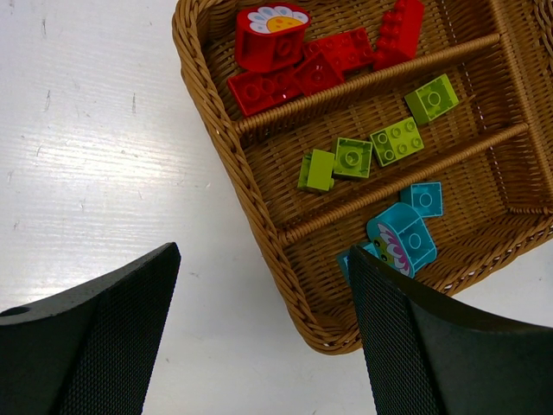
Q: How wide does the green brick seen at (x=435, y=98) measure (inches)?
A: The green brick seen at (x=435, y=98): about 1.2 in.
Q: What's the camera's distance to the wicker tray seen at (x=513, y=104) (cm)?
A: Approximately 30.7 cm.
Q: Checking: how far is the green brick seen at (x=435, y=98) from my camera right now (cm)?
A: That's 31.5 cm.
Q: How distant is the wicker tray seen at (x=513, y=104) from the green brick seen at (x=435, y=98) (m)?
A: It's about 0.070 m.
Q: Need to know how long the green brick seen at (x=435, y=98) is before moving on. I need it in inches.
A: It measures roughly 1.7 in.
